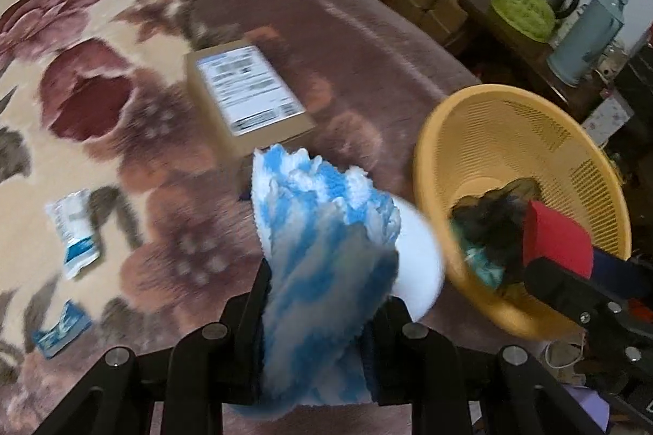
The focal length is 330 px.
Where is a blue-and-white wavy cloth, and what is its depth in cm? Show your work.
Pixel: (328, 232)
Endpoints: (271, 280), (391, 287)
Apparent size = √((391 - 271)² + (287 - 280)²) = 120 px
Physical size ≈ 3.4 cm
Distance = focal length · physical size / apparent size = 330 · 3.4 / 120 = 9.3 cm
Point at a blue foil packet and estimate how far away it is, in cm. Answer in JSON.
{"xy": [74, 321], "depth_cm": 25.0}
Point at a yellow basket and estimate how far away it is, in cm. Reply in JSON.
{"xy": [487, 137], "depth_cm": 36.6}
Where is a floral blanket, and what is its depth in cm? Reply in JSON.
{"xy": [53, 93], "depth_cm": 38.0}
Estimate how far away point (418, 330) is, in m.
0.077
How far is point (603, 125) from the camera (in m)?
0.642
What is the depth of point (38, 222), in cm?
29.0
